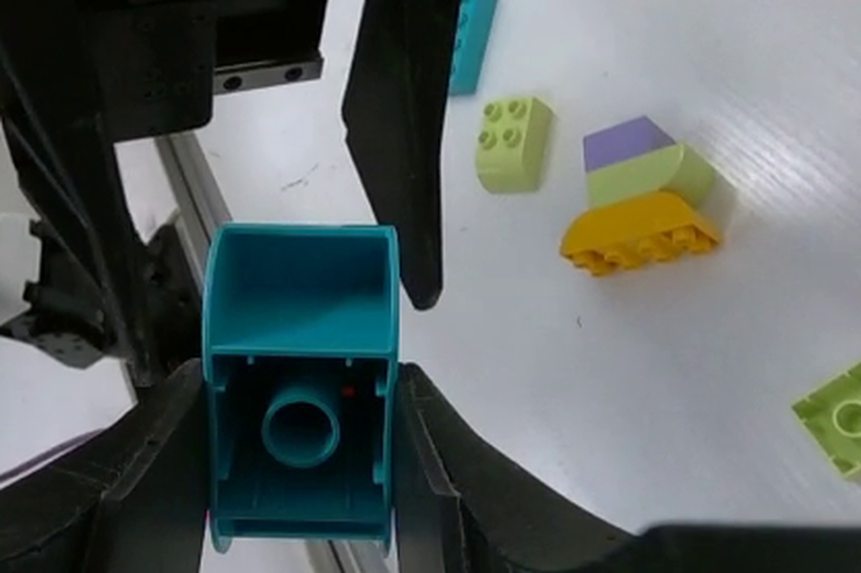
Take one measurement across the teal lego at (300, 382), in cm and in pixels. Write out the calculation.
True size: about 5.4 cm
Opposite edges: (300, 226), (300, 536)
Size in the image = 536 - 226 = 310 px
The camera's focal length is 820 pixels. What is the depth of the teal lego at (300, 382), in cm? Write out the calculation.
Distance = focal length * true size / size in the image = 820 * 5.4 / 310 = 14.3 cm
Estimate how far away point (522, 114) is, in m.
0.433
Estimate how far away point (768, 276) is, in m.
0.339
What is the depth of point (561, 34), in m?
0.452
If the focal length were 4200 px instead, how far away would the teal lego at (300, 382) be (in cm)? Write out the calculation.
Distance = focal length * true size / size in the image = 4200 * 5.4 / 310 = 73.2 cm
